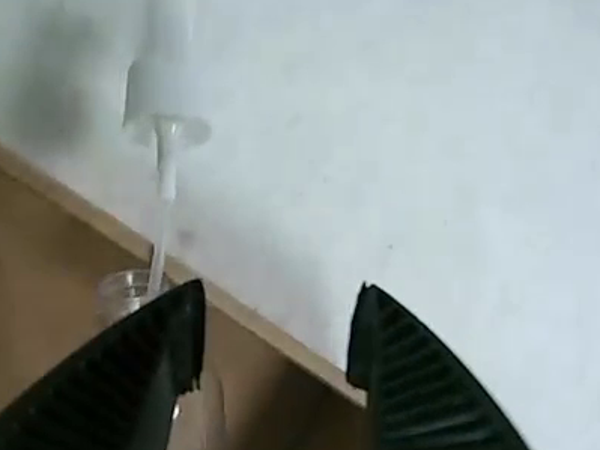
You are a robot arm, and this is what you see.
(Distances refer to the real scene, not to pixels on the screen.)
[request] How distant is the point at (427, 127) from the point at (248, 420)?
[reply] 0.127 meters
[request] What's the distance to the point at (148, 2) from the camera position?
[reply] Roughly 0.235 meters.
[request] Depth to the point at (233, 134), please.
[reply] Roughly 0.240 meters from the viewpoint.
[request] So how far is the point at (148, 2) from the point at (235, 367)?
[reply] 0.132 meters or so.
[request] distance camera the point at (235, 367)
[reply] About 0.238 meters.
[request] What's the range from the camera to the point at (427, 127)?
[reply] Looks like 0.262 meters.
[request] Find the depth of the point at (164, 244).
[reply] Depth: 0.229 meters.
